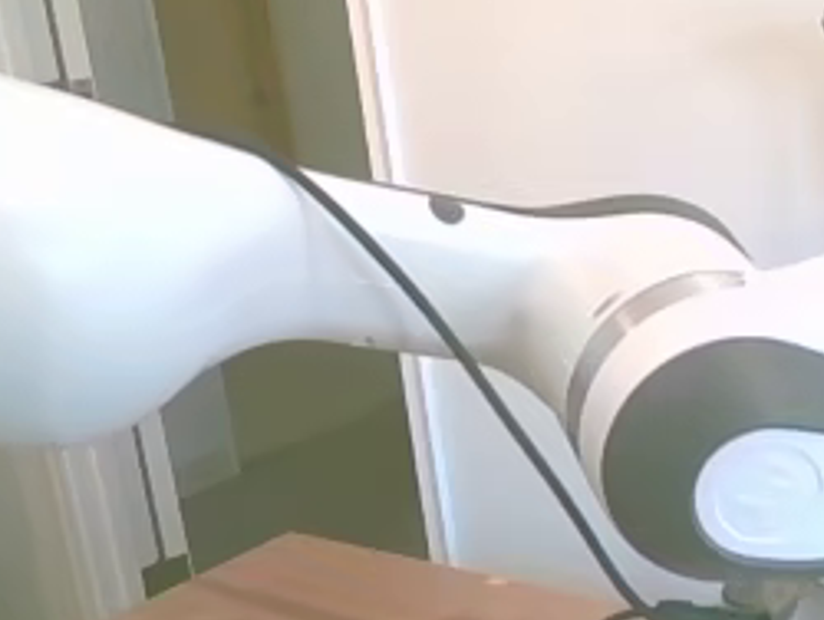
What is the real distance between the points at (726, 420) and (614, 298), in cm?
7.6
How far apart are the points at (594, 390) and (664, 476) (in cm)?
3.9
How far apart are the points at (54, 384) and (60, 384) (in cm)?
0.2
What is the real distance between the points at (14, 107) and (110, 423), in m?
0.09
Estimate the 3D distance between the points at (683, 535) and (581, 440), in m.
0.05
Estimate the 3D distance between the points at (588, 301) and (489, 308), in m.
0.05
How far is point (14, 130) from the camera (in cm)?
34.0
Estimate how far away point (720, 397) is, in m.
0.39
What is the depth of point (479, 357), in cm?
50.5
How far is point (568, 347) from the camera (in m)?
0.45
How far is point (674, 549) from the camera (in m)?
0.41
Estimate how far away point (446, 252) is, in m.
0.48
